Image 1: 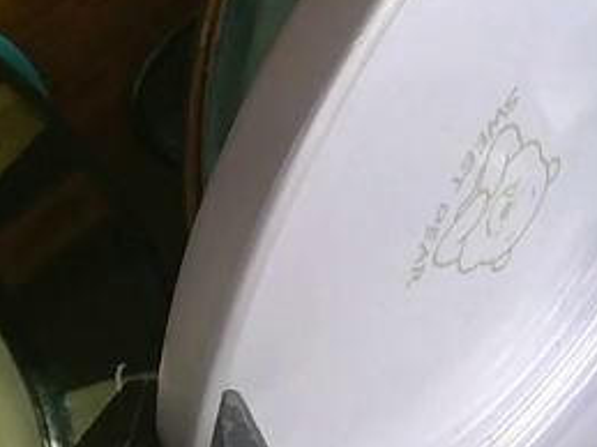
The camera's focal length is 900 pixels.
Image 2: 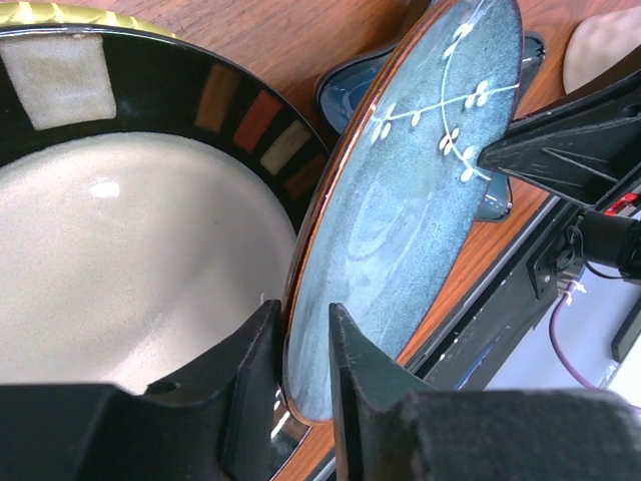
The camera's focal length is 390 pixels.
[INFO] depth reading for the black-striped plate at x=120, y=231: 154 millimeters
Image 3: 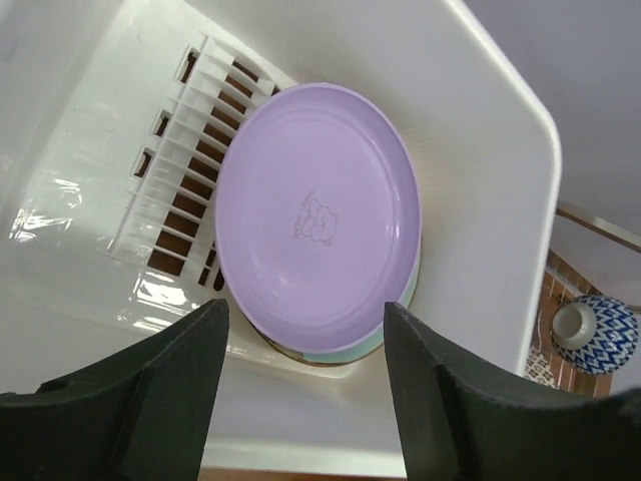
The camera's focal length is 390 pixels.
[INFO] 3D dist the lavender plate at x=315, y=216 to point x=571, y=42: 227 millimeters
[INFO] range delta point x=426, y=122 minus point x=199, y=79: 55 millimeters
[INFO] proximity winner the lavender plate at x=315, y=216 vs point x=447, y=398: point x=447, y=398
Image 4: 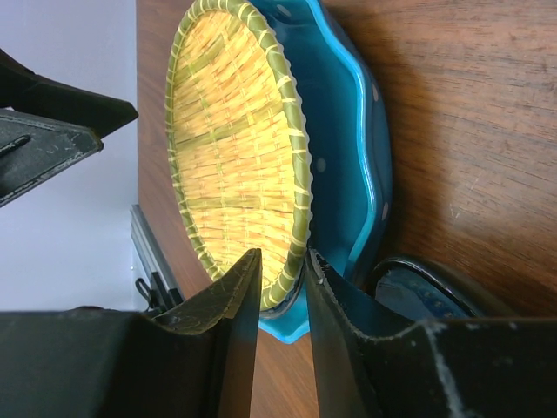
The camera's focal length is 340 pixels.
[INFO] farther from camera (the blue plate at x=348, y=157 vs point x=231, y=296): the blue plate at x=348, y=157
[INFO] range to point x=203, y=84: 212 millimeters
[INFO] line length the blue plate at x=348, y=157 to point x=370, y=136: 11 millimeters
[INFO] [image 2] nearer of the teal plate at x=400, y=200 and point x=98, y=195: point x=98, y=195
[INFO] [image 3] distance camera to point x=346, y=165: 319 millimeters
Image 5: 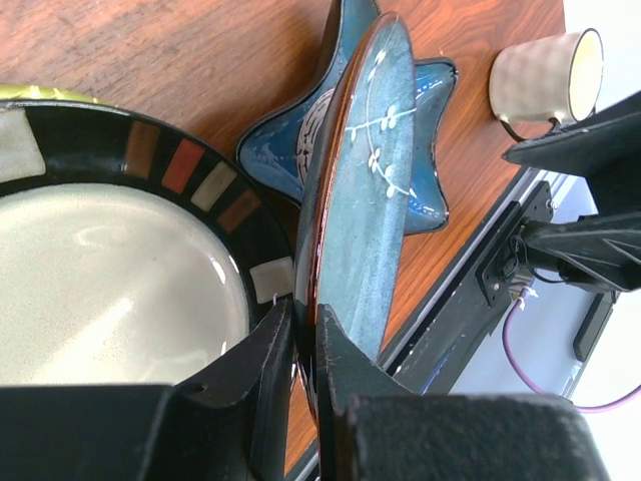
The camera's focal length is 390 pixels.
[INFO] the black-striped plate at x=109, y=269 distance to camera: 183 millimeters
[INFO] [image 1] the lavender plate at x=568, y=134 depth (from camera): 196 millimeters
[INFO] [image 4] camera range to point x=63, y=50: 507 millimeters
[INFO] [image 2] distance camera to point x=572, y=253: 489 millimeters
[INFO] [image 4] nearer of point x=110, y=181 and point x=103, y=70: point x=103, y=70
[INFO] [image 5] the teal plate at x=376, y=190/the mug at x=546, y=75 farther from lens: the mug
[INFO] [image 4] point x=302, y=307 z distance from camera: 179 millimeters
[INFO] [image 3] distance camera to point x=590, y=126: 349 millimeters
